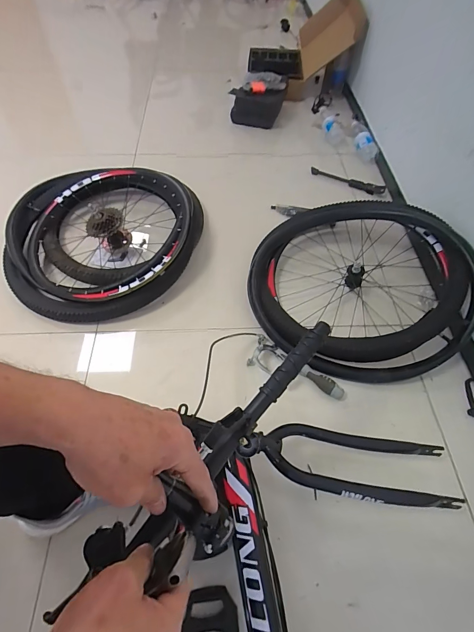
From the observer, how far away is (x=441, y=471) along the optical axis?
651 mm

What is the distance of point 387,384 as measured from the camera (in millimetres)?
781

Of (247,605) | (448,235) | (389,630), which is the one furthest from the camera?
(448,235)

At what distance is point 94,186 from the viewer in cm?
106.6

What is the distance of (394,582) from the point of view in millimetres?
583

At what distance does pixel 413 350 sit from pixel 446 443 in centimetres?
20.6

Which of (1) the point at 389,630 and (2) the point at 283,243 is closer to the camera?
(1) the point at 389,630

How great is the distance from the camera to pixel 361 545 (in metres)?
0.617

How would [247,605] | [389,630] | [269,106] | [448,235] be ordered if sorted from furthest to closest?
[269,106]
[448,235]
[389,630]
[247,605]

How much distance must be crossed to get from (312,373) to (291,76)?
130.9 centimetres

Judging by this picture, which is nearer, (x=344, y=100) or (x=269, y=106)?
(x=269, y=106)

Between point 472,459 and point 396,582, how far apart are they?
0.944 feet

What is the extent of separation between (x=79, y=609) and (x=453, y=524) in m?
0.653

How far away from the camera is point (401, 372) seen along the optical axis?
29.59 inches

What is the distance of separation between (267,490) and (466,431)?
0.448 m

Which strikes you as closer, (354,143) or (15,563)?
(15,563)

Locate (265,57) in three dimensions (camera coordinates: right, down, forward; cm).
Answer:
(13.8, -123.4, 158.6)

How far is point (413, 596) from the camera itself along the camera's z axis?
1.876 ft

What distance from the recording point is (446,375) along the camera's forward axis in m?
0.774

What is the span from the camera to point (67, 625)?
0.729 ft

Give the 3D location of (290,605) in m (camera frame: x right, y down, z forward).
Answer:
(0.091, 0.488, 0.560)

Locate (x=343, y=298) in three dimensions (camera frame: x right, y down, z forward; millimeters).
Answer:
(281, -46, 881)

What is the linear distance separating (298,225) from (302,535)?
72.3cm
